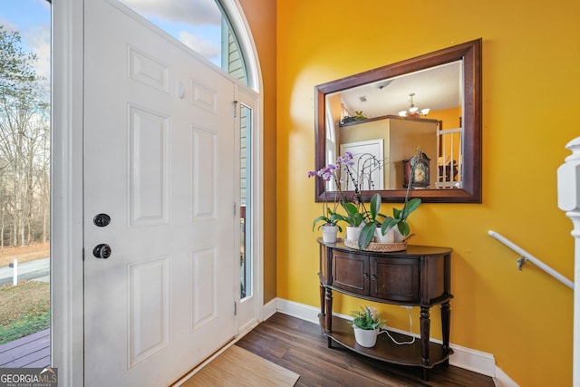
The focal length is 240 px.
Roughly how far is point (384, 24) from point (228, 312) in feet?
8.17

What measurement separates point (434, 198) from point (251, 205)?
141 centimetres

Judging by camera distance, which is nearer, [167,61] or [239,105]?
[167,61]

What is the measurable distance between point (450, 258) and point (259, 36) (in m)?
2.35

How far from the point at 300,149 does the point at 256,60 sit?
874 mm

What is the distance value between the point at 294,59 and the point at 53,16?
172 cm

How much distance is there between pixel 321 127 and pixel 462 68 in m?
1.02

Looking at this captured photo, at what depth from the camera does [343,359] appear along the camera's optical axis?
1608mm

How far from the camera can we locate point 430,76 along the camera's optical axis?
164 centimetres

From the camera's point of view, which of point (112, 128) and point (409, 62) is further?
point (409, 62)

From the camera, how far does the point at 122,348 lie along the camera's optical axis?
3.84ft

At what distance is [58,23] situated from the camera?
993 mm

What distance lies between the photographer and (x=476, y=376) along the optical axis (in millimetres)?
1441

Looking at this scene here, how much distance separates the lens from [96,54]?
3.55ft

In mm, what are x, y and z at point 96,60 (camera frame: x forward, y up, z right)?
(1084, 614, -892)

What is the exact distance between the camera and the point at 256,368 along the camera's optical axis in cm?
152

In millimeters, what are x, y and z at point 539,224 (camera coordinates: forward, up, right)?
(1336, -175, 1419)

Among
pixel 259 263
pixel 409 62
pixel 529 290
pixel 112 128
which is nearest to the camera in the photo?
pixel 112 128

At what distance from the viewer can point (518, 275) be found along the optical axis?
139 cm

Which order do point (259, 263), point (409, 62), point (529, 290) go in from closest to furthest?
point (529, 290)
point (409, 62)
point (259, 263)

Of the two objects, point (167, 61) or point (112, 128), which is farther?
point (167, 61)

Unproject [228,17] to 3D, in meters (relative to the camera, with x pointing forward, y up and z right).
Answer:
(1.95, 1.46, -0.51)

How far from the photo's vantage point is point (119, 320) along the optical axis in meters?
1.16
